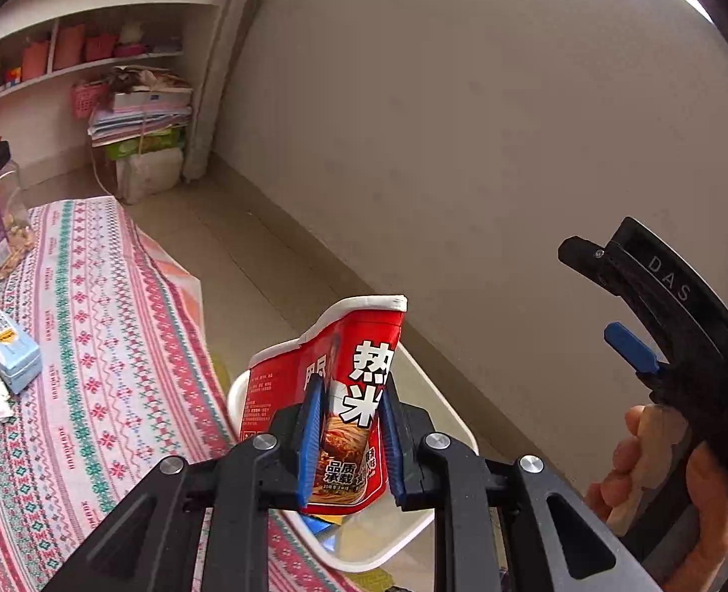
Question: Depth estimate for the spot at (419, 95), please.
Answer: 0.476 m

Question: At what distance from the camera does the spot at (454, 350) appear?
Answer: 0.627 m

Question: how about the spot at (349, 241), is it farther than 0.94 m from the camera
Answer yes or no.
Answer: no

Question: the spot at (224, 355) further from lens than the spot at (144, 222)
Answer yes or no.
Answer: no

Question: Give me the depth of the spot at (275, 139).
Answer: 0.730 m

Question: distance camera the spot at (342, 457)
Answer: 0.098 m

Question: distance from the spot at (454, 350) to the spot at (349, 241)?
Answer: 0.341 m

